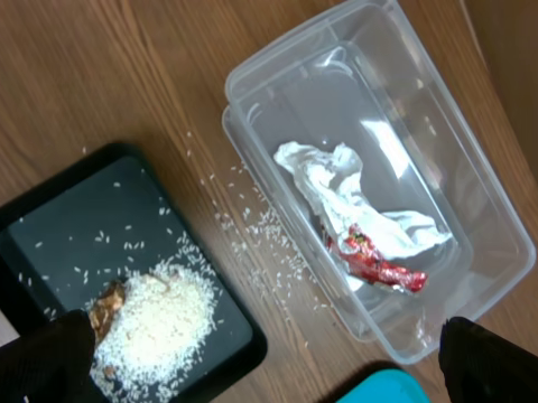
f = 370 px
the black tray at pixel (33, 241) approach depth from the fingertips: 0.243 metres.
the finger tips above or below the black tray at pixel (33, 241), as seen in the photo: Below.
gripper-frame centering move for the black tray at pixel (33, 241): Left by 0.242 metres, down by 0.125 metres.
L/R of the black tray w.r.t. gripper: Left.
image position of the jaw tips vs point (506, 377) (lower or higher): Higher.
